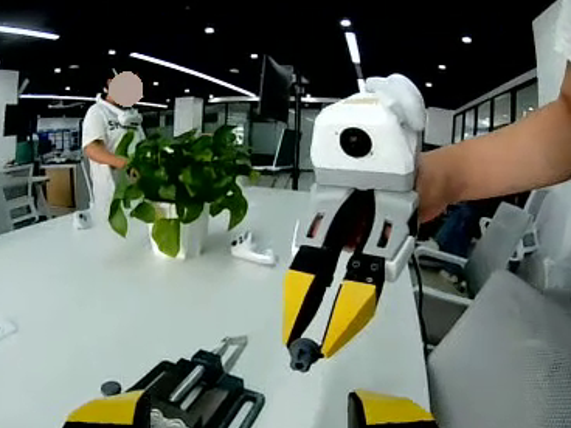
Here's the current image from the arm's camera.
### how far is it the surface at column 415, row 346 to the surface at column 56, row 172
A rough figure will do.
421 cm

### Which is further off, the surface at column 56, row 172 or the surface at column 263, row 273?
the surface at column 56, row 172

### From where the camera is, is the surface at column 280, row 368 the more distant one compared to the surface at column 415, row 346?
no

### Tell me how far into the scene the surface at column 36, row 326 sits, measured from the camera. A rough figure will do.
38 cm

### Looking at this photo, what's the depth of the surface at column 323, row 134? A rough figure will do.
23 cm

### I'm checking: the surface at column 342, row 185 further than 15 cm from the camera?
yes

